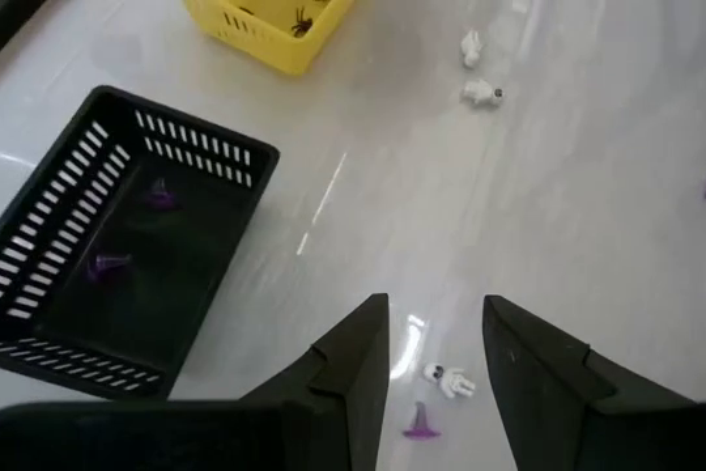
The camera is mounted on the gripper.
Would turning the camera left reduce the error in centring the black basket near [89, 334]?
Yes.
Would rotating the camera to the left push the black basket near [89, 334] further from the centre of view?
No.
